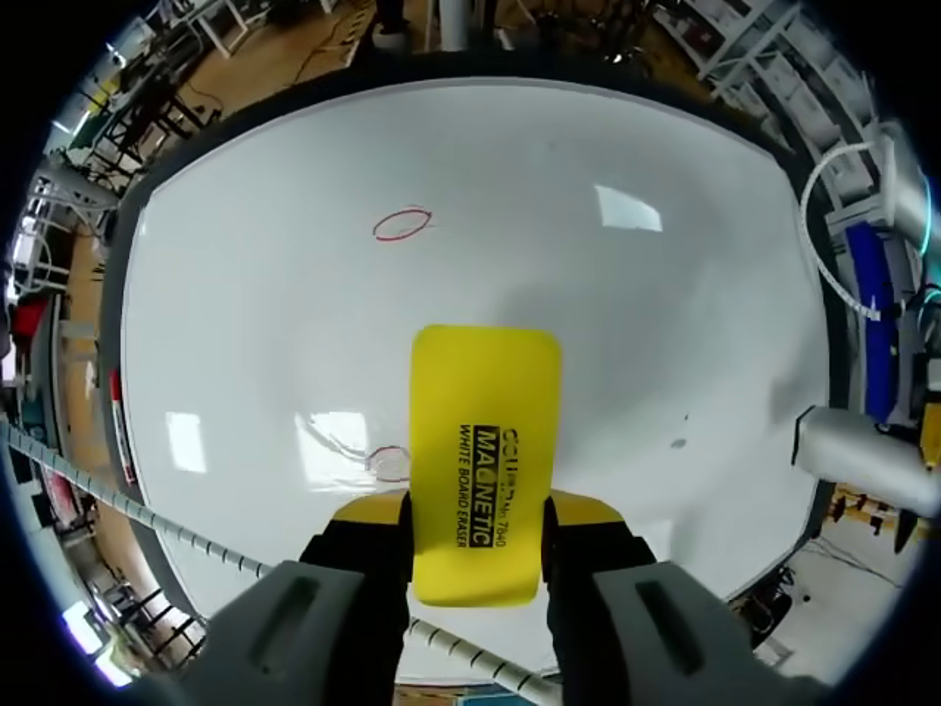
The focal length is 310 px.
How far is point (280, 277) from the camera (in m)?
0.185
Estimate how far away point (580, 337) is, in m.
0.191
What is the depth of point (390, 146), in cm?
18.9
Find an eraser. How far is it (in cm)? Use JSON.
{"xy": [485, 412], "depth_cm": 9.1}
